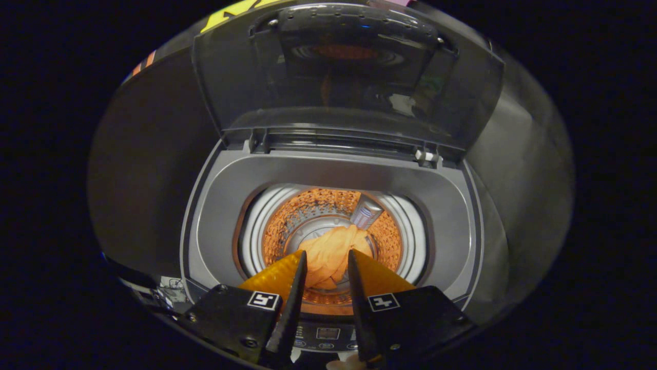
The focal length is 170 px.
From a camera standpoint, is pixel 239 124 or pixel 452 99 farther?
pixel 239 124

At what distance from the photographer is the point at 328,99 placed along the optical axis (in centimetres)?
14.4

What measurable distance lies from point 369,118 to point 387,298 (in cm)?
17.6

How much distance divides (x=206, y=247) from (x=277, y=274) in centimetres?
10.9

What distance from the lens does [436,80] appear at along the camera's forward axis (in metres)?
0.102

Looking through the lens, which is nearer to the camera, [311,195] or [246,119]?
[246,119]

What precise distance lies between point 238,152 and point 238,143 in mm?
18

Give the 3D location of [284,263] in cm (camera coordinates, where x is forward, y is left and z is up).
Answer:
(11.7, 3.9, -7.1)

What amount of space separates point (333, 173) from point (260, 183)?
0.332 ft

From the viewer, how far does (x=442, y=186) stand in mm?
162

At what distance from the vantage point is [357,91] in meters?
0.134

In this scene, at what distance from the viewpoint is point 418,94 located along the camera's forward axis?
0.123m

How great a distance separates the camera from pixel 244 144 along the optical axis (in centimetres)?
17.8

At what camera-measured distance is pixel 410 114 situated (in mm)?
144

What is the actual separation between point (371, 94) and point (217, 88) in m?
0.179

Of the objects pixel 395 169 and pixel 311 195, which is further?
pixel 311 195

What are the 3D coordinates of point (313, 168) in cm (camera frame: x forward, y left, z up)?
(18.0, 2.1, 2.4)

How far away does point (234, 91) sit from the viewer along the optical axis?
0.133m

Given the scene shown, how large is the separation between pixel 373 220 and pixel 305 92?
19.0cm

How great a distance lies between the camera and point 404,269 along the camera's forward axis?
168 millimetres

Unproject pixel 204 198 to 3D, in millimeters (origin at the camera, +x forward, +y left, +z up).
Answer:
(149, 151, -16)
